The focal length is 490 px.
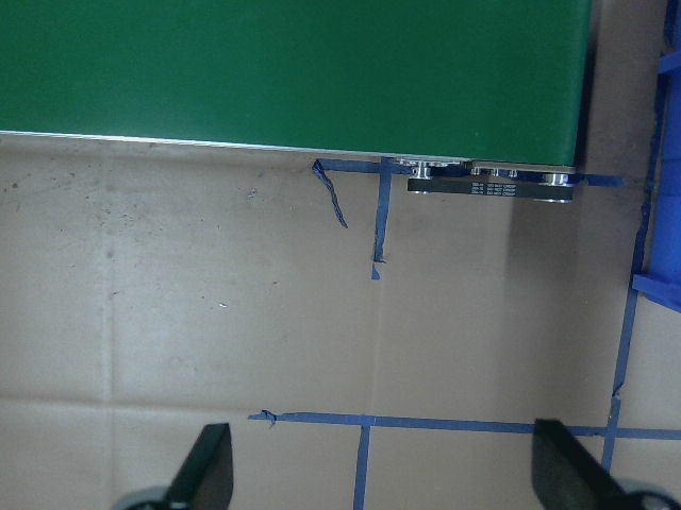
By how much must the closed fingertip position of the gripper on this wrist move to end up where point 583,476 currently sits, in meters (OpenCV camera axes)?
(0.044, -0.006, -0.046)

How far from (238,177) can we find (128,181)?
9.9 cm

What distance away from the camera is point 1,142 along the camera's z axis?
1.430 ft

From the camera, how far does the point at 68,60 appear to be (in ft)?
1.185

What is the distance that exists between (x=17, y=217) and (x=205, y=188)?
0.569ft

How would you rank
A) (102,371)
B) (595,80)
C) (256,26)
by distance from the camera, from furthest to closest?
(102,371) → (595,80) → (256,26)

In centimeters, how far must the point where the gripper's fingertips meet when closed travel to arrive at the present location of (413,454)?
35.4

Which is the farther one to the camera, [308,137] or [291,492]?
[291,492]

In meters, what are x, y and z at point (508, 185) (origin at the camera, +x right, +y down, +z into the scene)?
(0.127, -0.054, 0.380)

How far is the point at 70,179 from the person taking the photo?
441 millimetres

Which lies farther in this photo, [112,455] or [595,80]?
[112,455]

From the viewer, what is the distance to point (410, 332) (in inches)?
18.27

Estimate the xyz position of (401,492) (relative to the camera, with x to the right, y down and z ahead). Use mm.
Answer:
(58, 234, 487)

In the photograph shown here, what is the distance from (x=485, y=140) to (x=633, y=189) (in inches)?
6.90

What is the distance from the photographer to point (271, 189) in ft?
1.457

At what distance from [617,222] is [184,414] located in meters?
0.443

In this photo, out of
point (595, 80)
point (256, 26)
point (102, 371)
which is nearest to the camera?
point (256, 26)

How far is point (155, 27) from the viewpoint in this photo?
0.359 meters

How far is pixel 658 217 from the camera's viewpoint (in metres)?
0.446

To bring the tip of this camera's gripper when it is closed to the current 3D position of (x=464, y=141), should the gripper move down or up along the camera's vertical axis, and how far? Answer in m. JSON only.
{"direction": "up", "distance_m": 0.143}

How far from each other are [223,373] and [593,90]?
42.1cm

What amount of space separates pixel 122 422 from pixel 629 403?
0.488 meters

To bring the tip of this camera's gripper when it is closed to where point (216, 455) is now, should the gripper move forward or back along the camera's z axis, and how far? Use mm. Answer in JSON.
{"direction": "back", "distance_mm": 31}

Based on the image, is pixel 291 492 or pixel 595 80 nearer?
pixel 595 80

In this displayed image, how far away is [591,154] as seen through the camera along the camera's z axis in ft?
1.447

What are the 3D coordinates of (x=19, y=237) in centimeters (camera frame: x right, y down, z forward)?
(-29.4, -1.6, 44.8)

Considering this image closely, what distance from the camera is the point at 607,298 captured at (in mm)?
461
